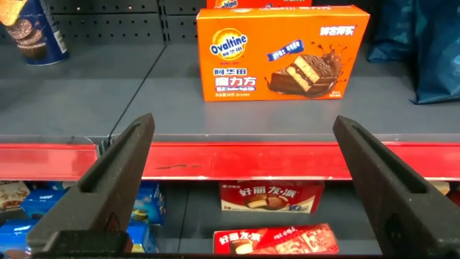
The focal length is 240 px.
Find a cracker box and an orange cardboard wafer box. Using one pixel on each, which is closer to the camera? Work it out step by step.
Cracker box: at (283, 196), depth ≈ 61.9 cm
Orange cardboard wafer box: at (278, 52), depth ≈ 27.0 cm
Depths: 27.0 < 61.9
Closer to the camera: orange cardboard wafer box
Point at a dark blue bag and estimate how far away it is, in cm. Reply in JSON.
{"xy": [393, 46], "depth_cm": 39.0}
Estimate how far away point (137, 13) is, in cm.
44.6
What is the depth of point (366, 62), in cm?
40.2
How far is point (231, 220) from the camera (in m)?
0.636
